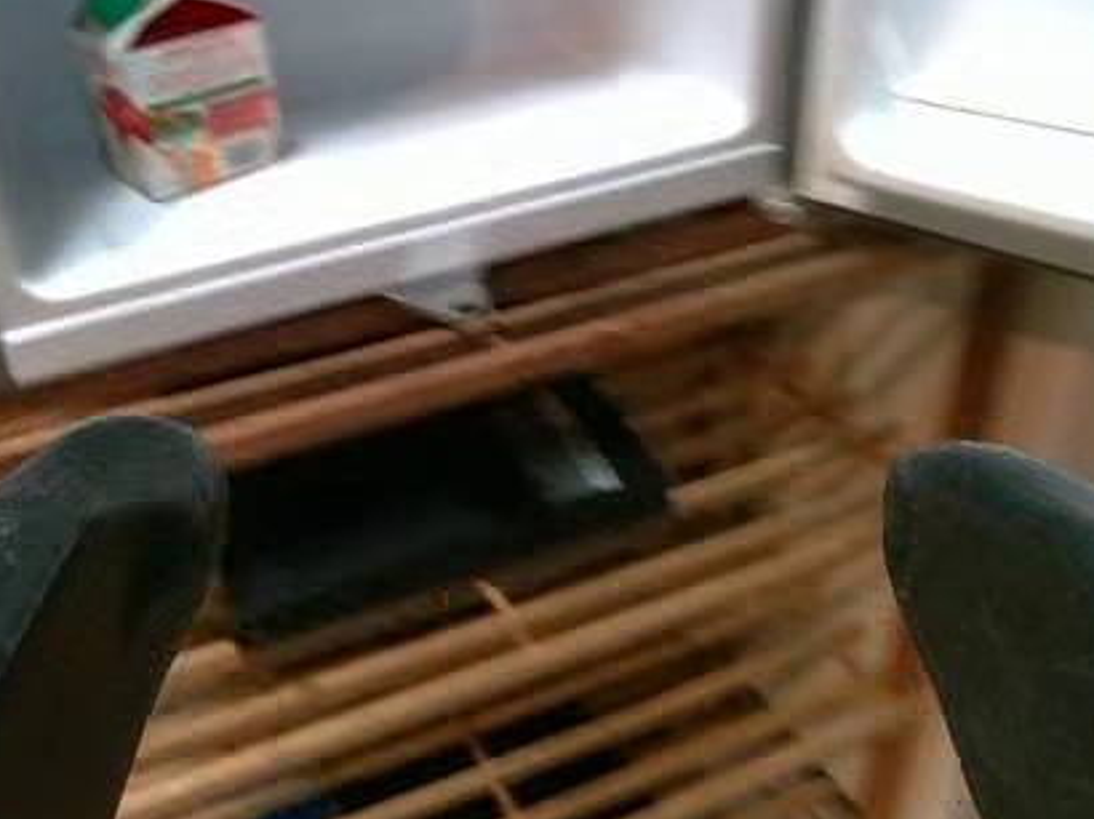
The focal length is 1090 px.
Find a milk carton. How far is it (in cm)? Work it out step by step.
Location: (182, 78)
Edge pixels: (92, 89), (268, 45)
Size in pixels = √((268 − 92)² + (89 − 45)²) = 181 px
Real size ≈ 8.2 cm
Distance = focal length × real size / size in pixels = 1090 × 8.2 / 181 = 49.4 cm
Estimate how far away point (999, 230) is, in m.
0.376
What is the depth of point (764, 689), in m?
0.805
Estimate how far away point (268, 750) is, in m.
0.503
